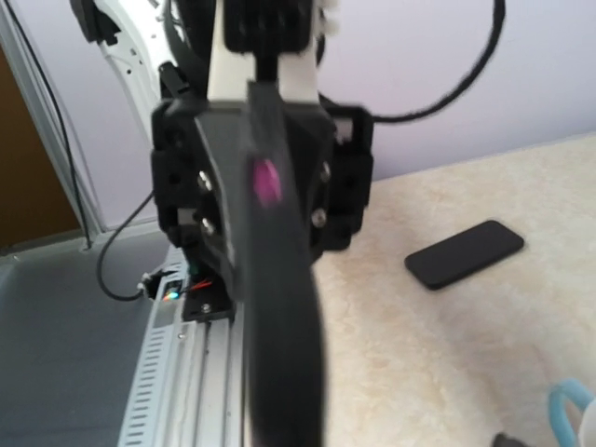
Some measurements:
depth from camera for the case at pixel [466, 254]
(in cm) Leave out the unit.

57.0

depth from camera for the point at [128, 47]
(in cm) Leave out the unit.

47.8

depth from camera for the point at [74, 152]
(in cm) Leave out the unit.

78.8

depth from camera for the point at [180, 141]
(in cm) Leave out the unit.

19.8

depth from camera for the point at [39, 405]
(in cm) Leave out the unit.

50.3

depth from camera for the point at [13, 402]
(in cm) Leave out the unit.

51.4

For this image, determine the depth of the point at [72, 261]. (in cm) Leave out the unit.

78.4

